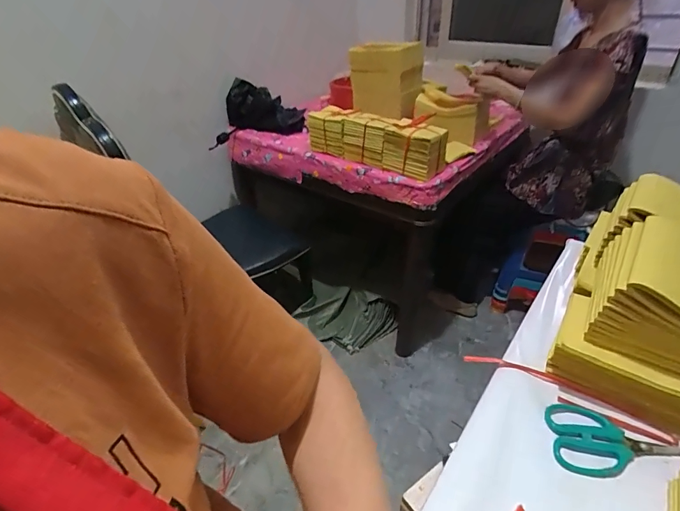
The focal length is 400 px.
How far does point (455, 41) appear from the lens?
2.53 meters

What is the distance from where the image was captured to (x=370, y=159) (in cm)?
139.2

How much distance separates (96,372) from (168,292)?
1.74 inches

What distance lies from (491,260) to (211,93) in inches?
60.85

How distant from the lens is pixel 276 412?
0.870 ft

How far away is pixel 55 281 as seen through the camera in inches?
5.90

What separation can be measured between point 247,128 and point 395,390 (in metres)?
1.28

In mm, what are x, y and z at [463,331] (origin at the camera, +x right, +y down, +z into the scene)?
(587, 360, 1909)

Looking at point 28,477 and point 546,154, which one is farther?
point 546,154

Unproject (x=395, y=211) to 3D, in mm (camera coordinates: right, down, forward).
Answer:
(193, -151, 1387)

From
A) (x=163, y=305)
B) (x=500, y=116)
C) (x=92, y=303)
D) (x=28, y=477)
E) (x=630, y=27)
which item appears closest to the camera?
(x=28, y=477)

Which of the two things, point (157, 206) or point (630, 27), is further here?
point (630, 27)

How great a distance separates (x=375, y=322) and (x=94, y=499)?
1725 mm

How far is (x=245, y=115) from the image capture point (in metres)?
1.77

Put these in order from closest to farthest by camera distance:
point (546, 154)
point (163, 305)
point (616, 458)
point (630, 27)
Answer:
1. point (163, 305)
2. point (616, 458)
3. point (630, 27)
4. point (546, 154)

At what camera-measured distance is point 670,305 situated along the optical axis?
1.413 feet

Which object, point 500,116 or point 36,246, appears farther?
point 500,116

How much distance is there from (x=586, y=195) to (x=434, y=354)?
2.885ft

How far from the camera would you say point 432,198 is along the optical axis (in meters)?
1.30

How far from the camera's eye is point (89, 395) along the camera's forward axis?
0.16 metres

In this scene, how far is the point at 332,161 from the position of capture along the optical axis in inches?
58.49

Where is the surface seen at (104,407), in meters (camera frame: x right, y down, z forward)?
(-0.095, 0.061, 0.162)

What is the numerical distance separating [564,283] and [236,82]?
4.919 feet
